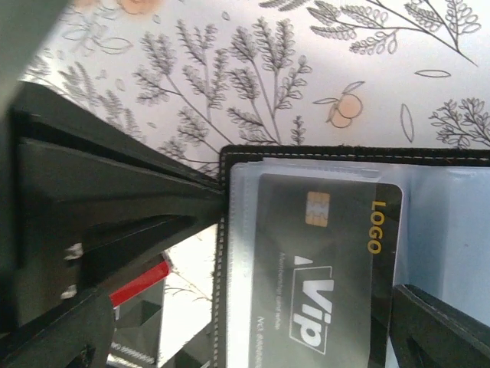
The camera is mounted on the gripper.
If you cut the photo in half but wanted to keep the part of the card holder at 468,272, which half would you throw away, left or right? left
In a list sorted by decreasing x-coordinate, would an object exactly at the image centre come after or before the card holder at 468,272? after
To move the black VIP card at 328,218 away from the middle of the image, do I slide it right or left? right
